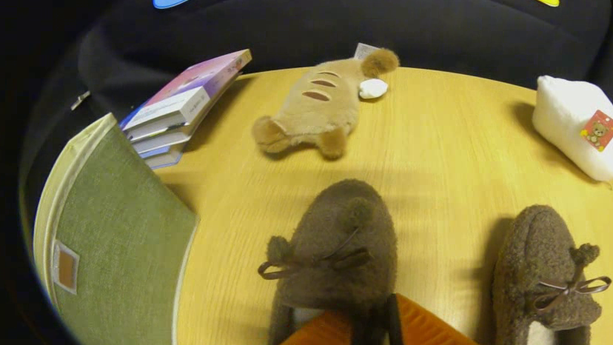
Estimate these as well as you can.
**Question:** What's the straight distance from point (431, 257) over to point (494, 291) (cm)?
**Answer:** 7.1 centimetres

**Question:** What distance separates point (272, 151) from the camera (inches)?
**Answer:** 11.5 inches

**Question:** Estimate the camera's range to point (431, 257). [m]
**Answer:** 0.185 metres

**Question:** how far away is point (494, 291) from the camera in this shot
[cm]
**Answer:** 12.3 centimetres

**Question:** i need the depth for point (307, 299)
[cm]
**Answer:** 12.5 centimetres

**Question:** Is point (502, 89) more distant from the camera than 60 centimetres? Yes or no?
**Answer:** no

